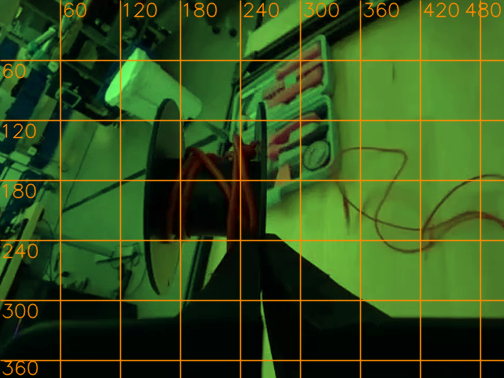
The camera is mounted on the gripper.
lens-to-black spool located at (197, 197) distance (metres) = 0.12
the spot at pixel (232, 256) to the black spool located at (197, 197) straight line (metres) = 0.04
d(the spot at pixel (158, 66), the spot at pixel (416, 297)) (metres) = 2.61
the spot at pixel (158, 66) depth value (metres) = 2.55
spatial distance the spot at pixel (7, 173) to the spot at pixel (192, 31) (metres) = 3.52
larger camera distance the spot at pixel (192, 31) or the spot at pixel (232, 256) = spot at pixel (192, 31)
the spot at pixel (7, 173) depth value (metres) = 4.86
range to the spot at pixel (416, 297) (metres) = 0.31
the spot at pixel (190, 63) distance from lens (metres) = 3.41
